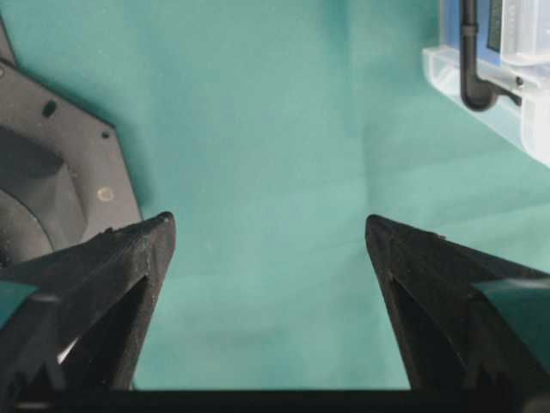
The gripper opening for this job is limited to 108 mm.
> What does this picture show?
The picture shows a gripper's view of a mostly clear teal surface, with a dark angular object on the left and a clear plastic item at the upper right.
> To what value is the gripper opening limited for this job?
108 mm
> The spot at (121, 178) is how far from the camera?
403 mm
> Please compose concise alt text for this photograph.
Dark gripper fingers over a creased teal surface with objects at its edges.
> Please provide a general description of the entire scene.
The photograph shows a teal surface with visible creases, viewed from above. A dark object with an angular edge and a rounded centre lies at the left, and a translucent plastic object with a black bent part is at the upper right. Two dark gripper fingers extend into the view from the lower corners.
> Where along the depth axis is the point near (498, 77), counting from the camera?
300 mm
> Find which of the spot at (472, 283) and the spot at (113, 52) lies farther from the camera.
the spot at (113, 52)
